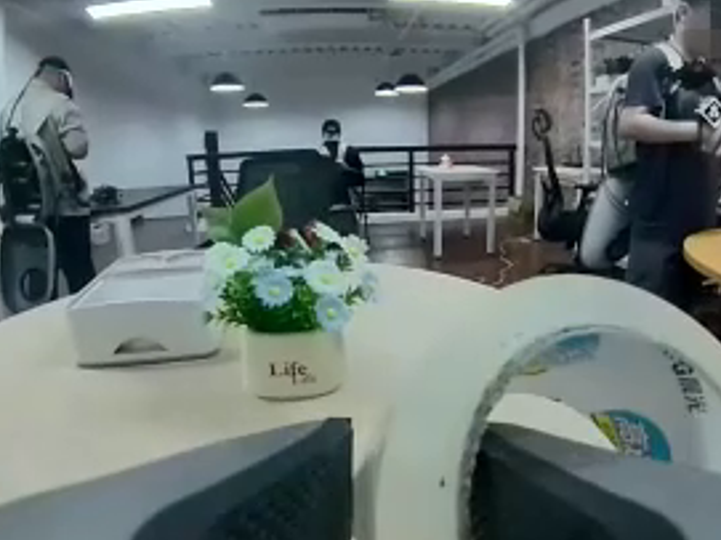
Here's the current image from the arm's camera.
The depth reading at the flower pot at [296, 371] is 16 inches.
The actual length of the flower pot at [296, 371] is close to 4 inches.
